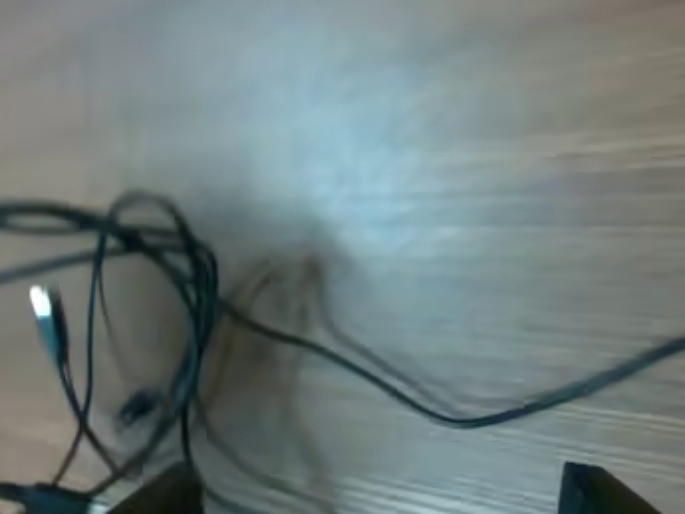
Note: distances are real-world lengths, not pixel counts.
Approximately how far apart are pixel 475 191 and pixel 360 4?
0.317ft

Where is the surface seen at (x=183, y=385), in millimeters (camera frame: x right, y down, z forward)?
(-85, 70, 356)

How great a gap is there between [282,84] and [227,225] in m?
0.08

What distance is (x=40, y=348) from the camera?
442mm

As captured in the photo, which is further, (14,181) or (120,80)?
(14,181)

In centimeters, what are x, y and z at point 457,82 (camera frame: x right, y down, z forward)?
(4.5, -6.8, 24.8)

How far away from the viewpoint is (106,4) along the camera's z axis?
0.38 meters

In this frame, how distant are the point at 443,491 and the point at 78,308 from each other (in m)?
0.26

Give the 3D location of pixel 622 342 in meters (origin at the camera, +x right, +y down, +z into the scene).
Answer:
(0.097, 0.029, 0.215)

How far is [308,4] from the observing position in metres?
0.29

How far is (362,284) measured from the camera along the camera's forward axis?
0.919ft

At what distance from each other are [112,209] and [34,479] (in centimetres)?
20.9

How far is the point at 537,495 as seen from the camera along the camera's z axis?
23.7 centimetres

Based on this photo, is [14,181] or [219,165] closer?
[219,165]

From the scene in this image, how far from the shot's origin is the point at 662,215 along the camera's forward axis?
20.5cm

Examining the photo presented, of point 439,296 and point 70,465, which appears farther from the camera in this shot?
point 70,465

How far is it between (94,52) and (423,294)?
25.8 cm

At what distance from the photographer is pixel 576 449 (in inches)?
8.92

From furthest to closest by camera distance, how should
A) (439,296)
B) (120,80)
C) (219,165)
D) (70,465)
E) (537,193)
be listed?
(70,465), (120,80), (219,165), (439,296), (537,193)

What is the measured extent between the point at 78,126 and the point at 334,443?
0.25 meters

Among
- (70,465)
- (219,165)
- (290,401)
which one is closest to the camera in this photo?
(290,401)

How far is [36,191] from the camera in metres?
0.43

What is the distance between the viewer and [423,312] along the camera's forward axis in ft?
0.86
